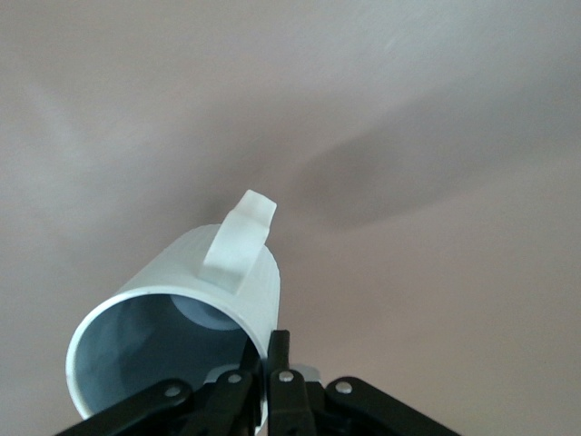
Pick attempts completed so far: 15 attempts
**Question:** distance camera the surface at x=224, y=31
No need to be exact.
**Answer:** It's about 29 cm away.

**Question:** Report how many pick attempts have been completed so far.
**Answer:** So far, 15 pick attempts have been completed.

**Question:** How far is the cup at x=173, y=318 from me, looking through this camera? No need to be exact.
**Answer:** Close to 22 cm.

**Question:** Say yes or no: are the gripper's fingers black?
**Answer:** Yes, they are black

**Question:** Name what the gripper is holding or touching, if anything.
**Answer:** A white cup

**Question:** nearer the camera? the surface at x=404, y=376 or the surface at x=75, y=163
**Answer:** The surface at x=75, y=163 is in front.

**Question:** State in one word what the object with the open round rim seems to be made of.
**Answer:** Plastic

